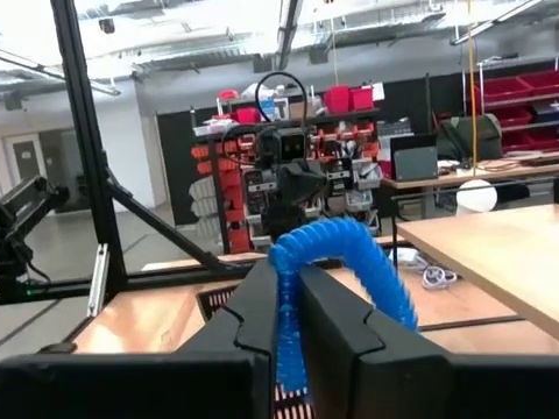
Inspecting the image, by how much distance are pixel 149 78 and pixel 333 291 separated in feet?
16.26

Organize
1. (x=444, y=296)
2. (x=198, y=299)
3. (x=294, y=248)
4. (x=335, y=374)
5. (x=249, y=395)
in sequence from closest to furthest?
1. (x=249, y=395)
2. (x=335, y=374)
3. (x=294, y=248)
4. (x=198, y=299)
5. (x=444, y=296)

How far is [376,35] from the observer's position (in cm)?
441.1

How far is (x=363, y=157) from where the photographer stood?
7.525 feet

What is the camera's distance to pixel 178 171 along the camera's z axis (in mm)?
3797

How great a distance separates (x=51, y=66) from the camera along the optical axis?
3.84 m

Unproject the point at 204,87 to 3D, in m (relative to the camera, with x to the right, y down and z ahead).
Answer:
(-0.918, -1.475, 4.510)

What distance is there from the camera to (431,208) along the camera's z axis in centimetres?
276.4

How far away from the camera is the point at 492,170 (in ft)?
7.57

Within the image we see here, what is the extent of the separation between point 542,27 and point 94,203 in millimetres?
5343

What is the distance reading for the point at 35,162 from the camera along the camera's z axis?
14.197 ft

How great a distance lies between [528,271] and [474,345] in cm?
20.5

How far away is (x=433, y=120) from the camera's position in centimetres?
412.6

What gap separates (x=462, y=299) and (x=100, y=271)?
0.63m

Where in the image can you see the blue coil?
[283, 320]

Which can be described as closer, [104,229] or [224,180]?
[104,229]

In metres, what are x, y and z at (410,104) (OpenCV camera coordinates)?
(1.374, -1.116, 4.115)
